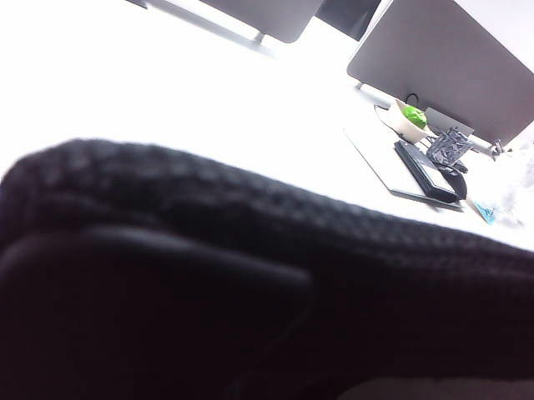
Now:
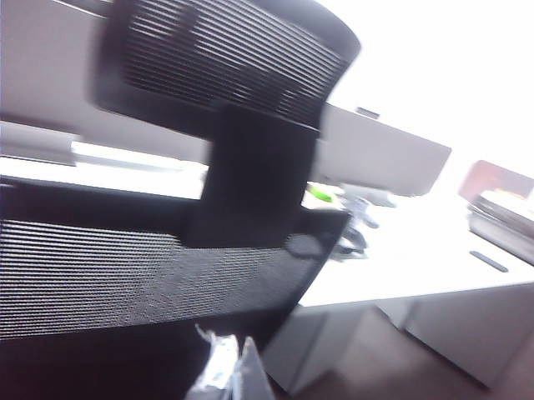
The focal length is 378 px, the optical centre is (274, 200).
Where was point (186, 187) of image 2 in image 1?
[268, 70]
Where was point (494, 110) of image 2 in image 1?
out of view
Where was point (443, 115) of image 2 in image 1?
out of view
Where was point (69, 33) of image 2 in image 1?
out of view
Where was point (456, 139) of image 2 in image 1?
out of view
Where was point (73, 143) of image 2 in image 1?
out of view
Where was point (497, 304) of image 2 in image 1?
out of view
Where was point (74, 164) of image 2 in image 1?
[145, 7]
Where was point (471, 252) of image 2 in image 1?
out of view
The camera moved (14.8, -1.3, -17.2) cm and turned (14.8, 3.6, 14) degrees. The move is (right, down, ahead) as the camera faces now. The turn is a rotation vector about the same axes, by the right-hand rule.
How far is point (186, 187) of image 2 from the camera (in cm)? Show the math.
Match in image 1: (268, 70)
Lens distortion: small
Corrected for the turn = (268, 70) rotated by (-14.8, -3.6, -14) degrees = (227, 179)
Disparity in x = 227 - 186 = 41 px
Pixels from centre = 227 - 274 = -47 px
Depth = (focal length · move right - pixels from centre · move ahead) / disparity = (378 · 14.8 - (-47) · (-17.2)) / 41 = (5594.4 - 808.4) / 41 = 4786 / 41 = 116.7 cm
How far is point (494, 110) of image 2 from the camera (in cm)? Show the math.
Match in image 1: out of view, so can't triangulate
Estimated depth ≈ 255.4 cm
